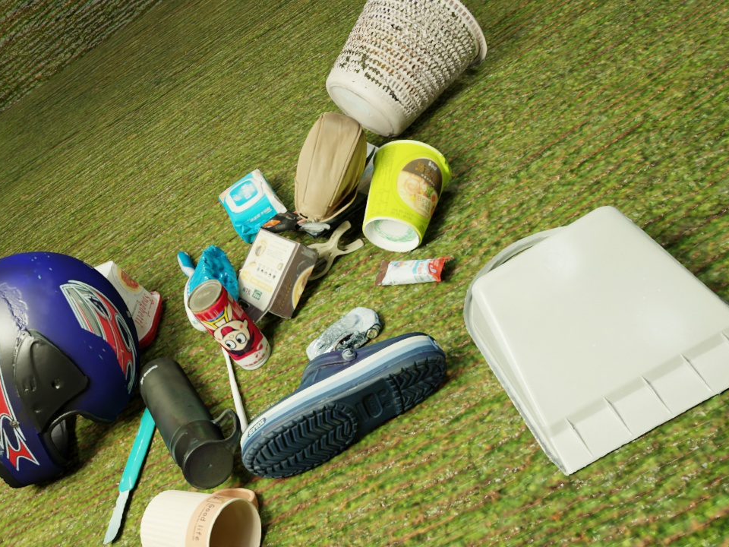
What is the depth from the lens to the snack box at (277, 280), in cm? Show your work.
Edges: (290, 239), (254, 321)
Physical size parallel to the image plane ≈ 12.8 cm
Apparent size = sqrt((290 - 254)^2 + (321 - 239)^2) = 90 px
Focal length ≈ 700 px
Distance from the camera = focal length * physical size / apparent size = 700 * 12.8 / 90 = 99.6 cm
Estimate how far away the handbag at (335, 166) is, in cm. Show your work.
Edges: (347, 115), (312, 221)
Physical size parallel to the image plane ≈ 15.8 cm
Apparent size = sqrt((347 - 312)^2 + (221 - 115)^2) = 112 px
Distance from the camera = focal length * physical size / apparent size = 700 * 15.8 / 112 = 98.8 cm
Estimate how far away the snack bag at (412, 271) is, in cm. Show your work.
Edges: (375, 283), (450, 257)
Physical size parallel to the image plane ≈ 10.2 cm
Apparent size = sqrt((450 - 375)^2 + (283 - 257)^2) = 79 px
Distance from the camera = focal length * physical size / apparent size = 700 * 10.2 / 79 = 90.4 cm
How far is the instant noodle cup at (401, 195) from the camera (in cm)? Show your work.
Edges: (417, 141), (397, 252)
Physical size parallel to the image plane ≈ 15.5 cm
Apparent size = sqrt((417 - 397)^2 + (252 - 141)^2) = 113 px
Distance from the camera = focal length * physical size / apparent size = 700 * 15.5 / 113 = 96.0 cm
